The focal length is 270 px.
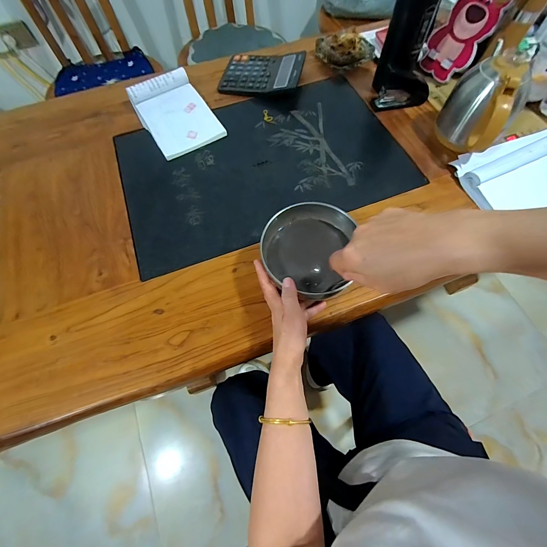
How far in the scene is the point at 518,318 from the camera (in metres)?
1.092

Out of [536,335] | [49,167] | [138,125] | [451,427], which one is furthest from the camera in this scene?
[536,335]

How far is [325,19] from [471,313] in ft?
4.839

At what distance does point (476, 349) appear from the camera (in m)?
1.106

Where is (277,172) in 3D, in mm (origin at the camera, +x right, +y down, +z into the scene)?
(9, -224, 606)

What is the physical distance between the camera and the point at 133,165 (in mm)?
610

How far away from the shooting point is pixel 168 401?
1.052 metres

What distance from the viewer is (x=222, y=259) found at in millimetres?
513

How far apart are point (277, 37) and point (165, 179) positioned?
3.505 ft

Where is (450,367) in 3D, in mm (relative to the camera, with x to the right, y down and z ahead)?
(722, 383, 1116)

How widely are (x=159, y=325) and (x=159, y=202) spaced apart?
10.39 inches

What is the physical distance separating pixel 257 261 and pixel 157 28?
4.857 ft

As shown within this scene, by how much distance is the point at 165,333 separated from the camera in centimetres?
45.1

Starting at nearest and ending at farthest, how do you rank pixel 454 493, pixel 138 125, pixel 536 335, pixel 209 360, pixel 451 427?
1. pixel 454 493
2. pixel 209 360
3. pixel 451 427
4. pixel 138 125
5. pixel 536 335

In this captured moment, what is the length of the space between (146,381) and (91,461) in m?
0.906

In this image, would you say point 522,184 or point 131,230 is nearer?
point 131,230

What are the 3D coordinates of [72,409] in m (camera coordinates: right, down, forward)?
(-0.302, 0.205, 0.411)

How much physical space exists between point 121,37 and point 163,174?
3.250 ft

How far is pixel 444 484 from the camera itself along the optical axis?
9.98 inches

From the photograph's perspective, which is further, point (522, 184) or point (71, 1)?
point (71, 1)

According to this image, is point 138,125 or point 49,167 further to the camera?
point 138,125

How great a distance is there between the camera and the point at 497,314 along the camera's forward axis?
1095mm

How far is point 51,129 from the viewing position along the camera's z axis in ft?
2.271
